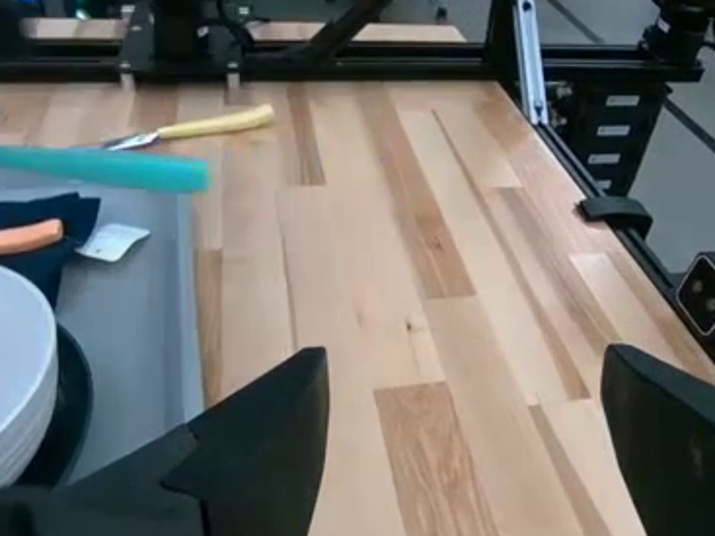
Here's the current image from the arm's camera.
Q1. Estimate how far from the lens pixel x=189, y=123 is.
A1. 59.7 cm

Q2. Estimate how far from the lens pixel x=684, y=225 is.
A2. 197.2 cm

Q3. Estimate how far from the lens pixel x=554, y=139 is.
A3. 63.7 cm

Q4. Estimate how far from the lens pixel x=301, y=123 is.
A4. 63.0 cm

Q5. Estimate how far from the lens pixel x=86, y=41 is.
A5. 69.9 cm

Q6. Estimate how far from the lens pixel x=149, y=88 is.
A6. 66.6 cm

